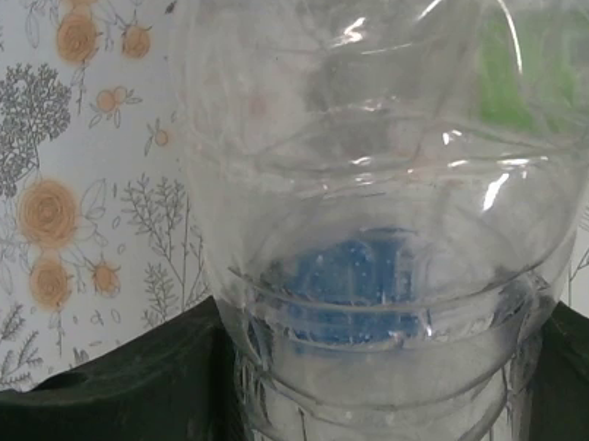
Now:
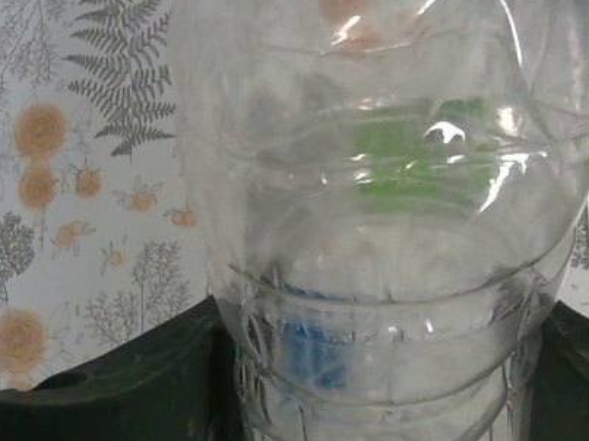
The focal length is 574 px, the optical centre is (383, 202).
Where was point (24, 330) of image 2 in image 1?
[55, 204]
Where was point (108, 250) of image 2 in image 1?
[154, 127]
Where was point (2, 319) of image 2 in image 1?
[32, 187]
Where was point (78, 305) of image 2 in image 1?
[116, 185]
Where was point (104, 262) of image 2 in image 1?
[149, 140]
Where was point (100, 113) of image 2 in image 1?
out of view
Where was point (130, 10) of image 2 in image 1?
out of view
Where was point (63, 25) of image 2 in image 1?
out of view
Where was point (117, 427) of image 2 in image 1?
on the gripper
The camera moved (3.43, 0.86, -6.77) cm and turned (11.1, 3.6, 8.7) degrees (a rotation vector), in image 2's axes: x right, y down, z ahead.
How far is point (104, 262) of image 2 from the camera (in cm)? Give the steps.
In image 1: (149, 140)
Lens distortion: small
With the camera's turn undone = (149, 140) rotated by (-11.1, -3.6, -8.7) degrees = (106, 291)
Shift in y = 291 − 262 = 29 px
Pixels from centre = 291 − 202 = 89 px
Depth = (focal length × move down − pixels from centre × move ahead) / shift = (574 × 0.86 − 89 × (-6.77)) / 29 = (493.64 − (-602.53)) / 29 = 1096.17 / 29 = 37.8 cm
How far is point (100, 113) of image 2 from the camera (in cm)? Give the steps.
In image 1: out of view, so can't triangulate
Estimated depth ≈ 40.3 cm
